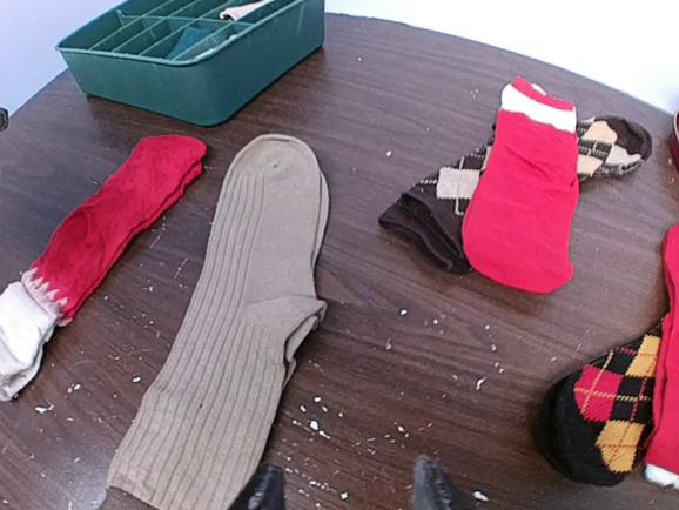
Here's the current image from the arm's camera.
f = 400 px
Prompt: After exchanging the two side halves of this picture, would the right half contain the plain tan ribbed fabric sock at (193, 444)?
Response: Yes.

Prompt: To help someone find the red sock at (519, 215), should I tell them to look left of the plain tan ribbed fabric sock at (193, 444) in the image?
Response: No.

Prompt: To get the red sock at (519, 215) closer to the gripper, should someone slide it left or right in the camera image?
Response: Left.

